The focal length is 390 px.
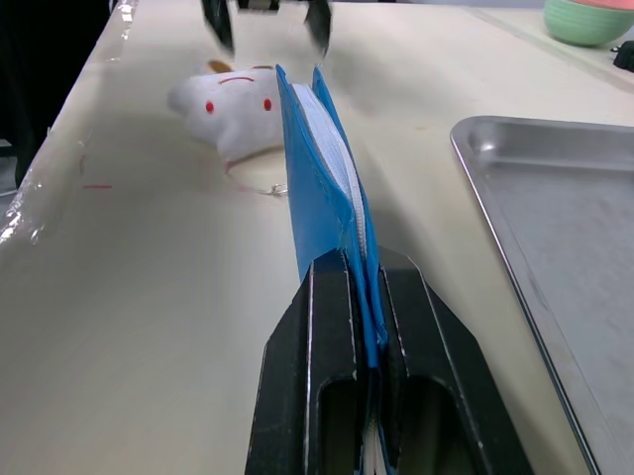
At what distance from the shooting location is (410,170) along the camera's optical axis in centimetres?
26.6

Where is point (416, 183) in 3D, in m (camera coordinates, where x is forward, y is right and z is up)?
(0.254, 0.064, 0.033)

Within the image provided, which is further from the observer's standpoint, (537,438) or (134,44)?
(134,44)

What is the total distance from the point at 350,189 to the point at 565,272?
15.8cm

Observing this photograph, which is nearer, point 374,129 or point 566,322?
point 566,322

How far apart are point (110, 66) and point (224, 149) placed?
21.4 cm

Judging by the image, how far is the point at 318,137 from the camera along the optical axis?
0.415 ft

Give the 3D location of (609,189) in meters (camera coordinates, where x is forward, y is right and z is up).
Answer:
(0.267, 0.200, 0.031)

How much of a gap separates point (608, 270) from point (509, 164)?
0.338 ft

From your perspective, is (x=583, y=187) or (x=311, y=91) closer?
(x=311, y=91)

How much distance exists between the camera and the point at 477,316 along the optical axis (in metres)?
0.174

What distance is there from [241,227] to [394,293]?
6.09 inches

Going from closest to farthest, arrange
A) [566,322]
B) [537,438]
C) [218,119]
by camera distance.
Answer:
[537,438] < [566,322] < [218,119]

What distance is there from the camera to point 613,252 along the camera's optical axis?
0.216 m

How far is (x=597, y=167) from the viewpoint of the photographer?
0.945ft

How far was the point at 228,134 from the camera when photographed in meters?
0.251

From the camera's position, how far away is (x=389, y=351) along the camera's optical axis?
0.061 m

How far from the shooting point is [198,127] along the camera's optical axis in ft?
0.846

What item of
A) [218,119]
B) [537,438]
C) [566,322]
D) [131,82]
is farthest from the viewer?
[131,82]

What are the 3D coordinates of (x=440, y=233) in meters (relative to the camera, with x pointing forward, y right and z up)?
(0.217, 0.068, 0.001)

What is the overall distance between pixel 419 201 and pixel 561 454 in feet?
0.475

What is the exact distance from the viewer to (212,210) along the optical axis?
22.2 cm

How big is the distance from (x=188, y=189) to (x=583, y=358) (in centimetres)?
21.8
